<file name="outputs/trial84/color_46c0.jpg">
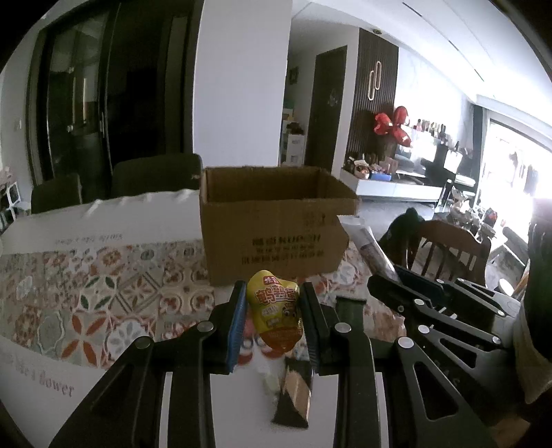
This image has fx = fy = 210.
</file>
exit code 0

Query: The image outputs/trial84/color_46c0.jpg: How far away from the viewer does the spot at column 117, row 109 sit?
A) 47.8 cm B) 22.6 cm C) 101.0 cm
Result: C)
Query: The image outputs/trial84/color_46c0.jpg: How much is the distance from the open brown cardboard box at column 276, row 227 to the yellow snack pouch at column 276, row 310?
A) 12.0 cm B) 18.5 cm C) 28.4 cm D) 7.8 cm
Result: B)
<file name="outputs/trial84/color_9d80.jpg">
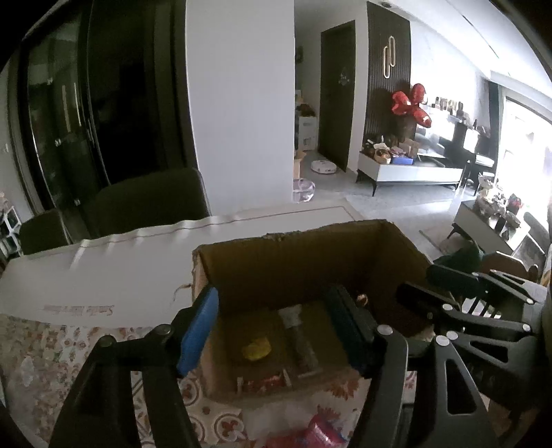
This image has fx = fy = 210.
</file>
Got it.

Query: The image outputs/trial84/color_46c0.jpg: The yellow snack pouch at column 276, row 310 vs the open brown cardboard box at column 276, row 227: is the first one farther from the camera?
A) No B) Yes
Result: A)
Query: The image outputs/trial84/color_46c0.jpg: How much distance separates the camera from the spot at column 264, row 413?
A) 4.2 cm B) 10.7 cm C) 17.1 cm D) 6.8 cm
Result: C)
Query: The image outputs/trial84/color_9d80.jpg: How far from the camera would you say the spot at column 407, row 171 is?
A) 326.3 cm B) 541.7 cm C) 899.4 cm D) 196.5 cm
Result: D)
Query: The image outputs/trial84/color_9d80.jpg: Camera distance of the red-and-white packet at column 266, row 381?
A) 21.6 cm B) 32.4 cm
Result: A)
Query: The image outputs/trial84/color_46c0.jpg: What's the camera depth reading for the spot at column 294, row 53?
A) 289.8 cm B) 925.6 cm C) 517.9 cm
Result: A)
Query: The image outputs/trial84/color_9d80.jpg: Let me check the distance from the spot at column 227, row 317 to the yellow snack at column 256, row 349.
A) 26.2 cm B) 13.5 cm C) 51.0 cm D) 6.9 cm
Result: D)
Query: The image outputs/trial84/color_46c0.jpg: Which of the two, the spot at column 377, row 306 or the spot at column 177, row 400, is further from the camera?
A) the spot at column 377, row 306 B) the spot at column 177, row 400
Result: A)
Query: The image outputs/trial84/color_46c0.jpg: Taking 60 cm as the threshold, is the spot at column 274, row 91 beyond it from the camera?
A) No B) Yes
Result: B)
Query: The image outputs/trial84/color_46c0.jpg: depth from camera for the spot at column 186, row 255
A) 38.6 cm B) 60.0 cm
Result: A)
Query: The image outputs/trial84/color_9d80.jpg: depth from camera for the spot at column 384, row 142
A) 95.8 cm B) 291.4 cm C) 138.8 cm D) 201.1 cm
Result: D)
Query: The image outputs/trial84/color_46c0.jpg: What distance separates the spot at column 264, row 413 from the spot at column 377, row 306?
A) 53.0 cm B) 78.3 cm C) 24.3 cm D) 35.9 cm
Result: C)
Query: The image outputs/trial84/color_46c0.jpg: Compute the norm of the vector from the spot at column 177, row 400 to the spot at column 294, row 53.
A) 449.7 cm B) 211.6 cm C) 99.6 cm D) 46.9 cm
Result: A)
